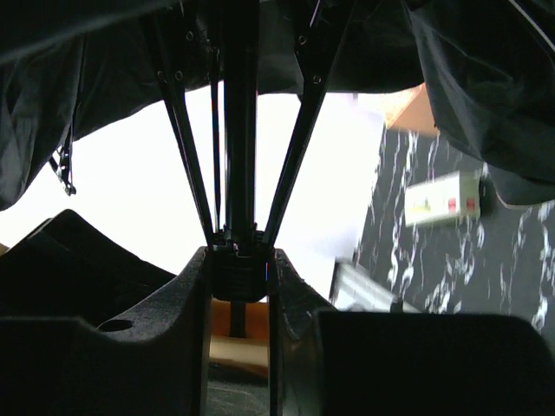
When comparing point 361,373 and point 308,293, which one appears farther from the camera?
point 308,293

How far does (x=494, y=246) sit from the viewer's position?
1.586ft

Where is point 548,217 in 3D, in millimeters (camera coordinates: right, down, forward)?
(300, 10, 425)

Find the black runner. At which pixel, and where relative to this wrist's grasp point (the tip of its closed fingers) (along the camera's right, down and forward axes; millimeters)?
[241,270], offset (1, 3, -15)

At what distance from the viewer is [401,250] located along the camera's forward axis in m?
0.66

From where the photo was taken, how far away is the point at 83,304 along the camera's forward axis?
0.15 m

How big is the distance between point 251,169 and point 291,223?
2.180 feet

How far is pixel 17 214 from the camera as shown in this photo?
2.136ft

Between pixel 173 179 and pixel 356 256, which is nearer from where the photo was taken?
pixel 173 179

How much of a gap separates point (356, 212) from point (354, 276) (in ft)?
0.45

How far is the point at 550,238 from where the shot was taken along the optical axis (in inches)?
16.52

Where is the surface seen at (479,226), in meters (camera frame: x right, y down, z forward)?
(0.269, 0.025, 0.509)

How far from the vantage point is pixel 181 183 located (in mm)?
699

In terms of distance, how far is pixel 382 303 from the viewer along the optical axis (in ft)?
2.26

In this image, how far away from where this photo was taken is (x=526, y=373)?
3.1 centimetres

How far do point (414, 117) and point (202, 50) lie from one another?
0.51 meters

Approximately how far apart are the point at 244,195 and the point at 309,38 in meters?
0.05

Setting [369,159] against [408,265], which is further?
[369,159]
